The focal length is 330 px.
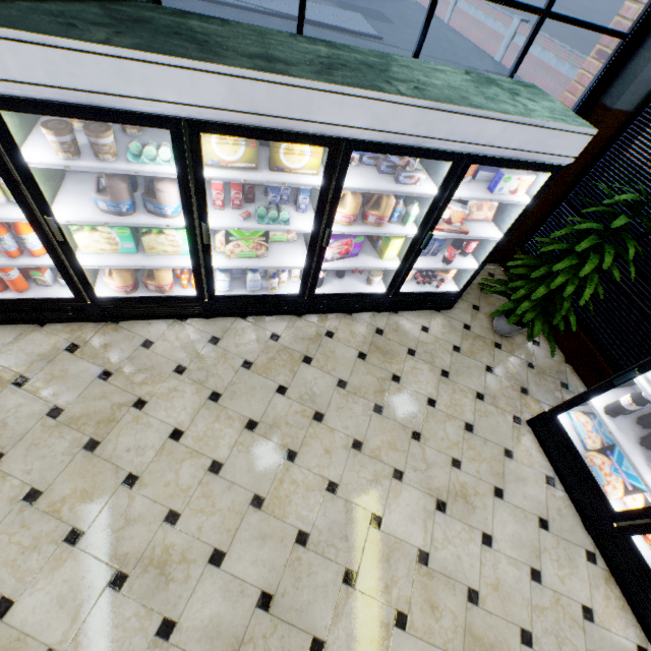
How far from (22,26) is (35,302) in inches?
83.1

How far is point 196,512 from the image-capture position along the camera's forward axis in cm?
248

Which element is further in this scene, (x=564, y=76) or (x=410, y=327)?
(x=564, y=76)

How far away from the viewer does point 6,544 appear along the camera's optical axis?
216 centimetres

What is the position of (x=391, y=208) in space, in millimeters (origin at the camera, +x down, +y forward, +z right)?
(-1067, 2957, 596)

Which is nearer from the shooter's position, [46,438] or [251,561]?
[251,561]

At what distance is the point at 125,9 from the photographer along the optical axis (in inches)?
78.3

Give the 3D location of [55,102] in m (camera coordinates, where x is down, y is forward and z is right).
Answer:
(-1.22, 1.78, -1.47)

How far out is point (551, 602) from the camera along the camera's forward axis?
8.55 ft

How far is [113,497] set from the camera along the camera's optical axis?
2.43 meters

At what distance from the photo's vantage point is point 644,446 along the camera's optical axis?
275cm

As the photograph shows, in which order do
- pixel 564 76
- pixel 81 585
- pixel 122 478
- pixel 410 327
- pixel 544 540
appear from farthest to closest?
pixel 564 76 → pixel 410 327 → pixel 544 540 → pixel 122 478 → pixel 81 585

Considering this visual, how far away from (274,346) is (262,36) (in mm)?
2543

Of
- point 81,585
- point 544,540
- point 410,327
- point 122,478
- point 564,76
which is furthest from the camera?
point 564,76

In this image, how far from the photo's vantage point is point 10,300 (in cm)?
280

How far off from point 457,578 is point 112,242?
12.9 ft

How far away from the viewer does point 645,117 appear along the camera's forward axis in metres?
3.28

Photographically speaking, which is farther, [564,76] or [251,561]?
[564,76]

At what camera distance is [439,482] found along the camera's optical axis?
2990 mm

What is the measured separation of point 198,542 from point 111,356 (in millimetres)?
1823

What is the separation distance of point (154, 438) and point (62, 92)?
2402 millimetres

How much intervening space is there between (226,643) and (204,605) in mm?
254

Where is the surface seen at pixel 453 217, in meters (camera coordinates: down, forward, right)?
(-1.08, 3.24, 1.27)
